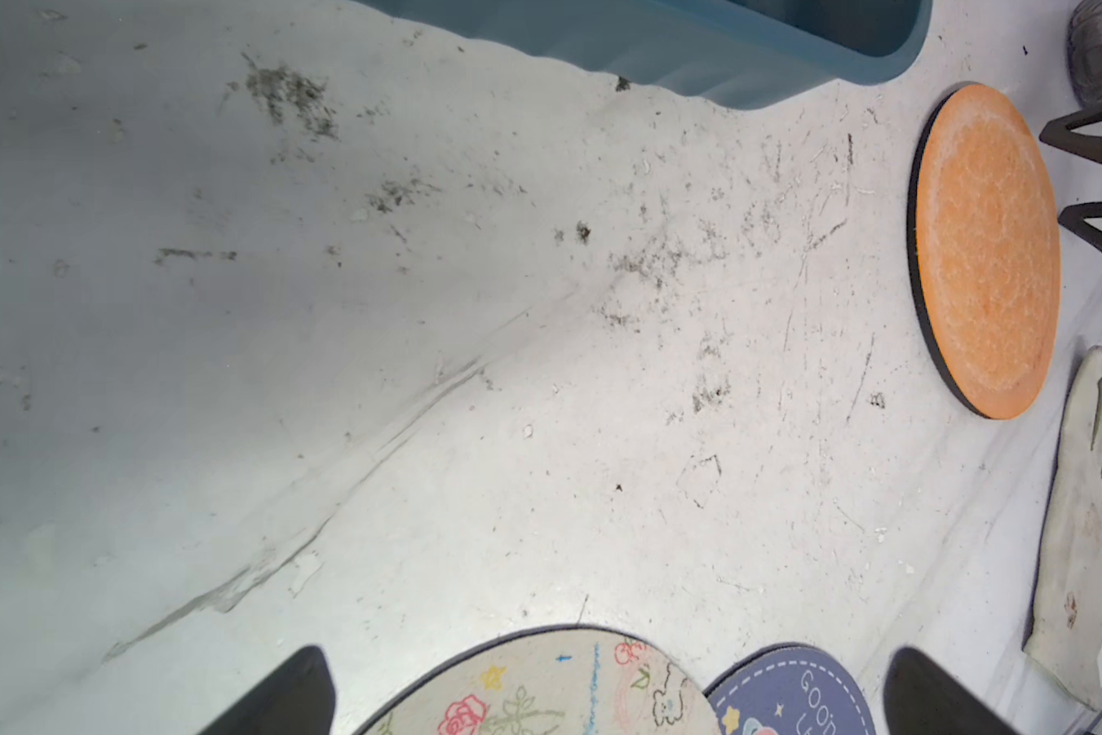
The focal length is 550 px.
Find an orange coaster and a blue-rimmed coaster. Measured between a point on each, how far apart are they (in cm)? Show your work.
Orange coaster: pixel (980, 209), depth ≈ 37.3 cm
Blue-rimmed coaster: pixel (789, 706), depth ≈ 25.9 cm
Difference in the image plane ≈ 30.0 cm
Depth difference = 37.3 - 25.9 = 11.4 cm
Distance = sqrt(difference in the image plane^2 + depth difference^2) = sqrt(30.0^2 + 11.4^2) = 32.1 cm
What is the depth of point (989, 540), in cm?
37.5
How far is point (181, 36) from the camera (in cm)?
14.3
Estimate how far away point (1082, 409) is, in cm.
45.4
